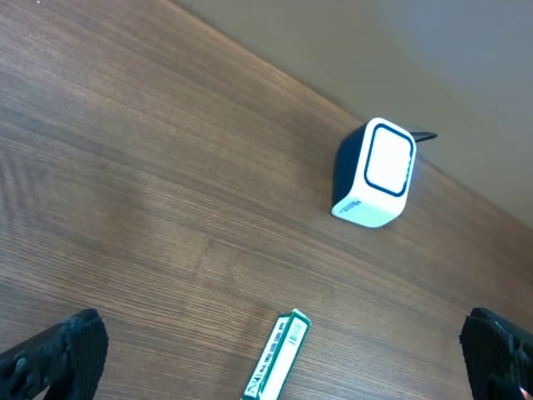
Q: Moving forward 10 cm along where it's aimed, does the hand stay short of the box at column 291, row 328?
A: yes
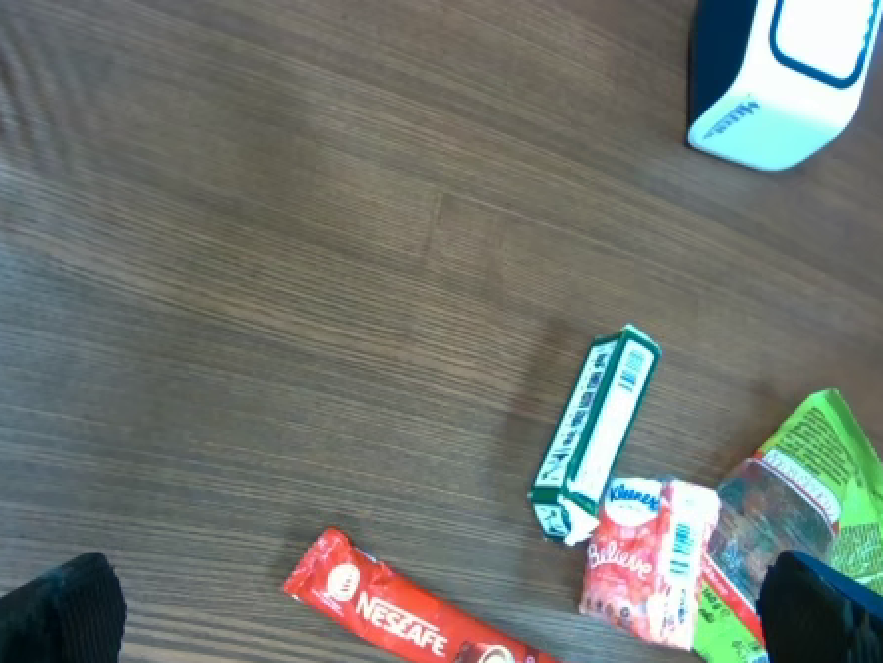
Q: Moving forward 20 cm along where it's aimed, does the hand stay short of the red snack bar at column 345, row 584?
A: no
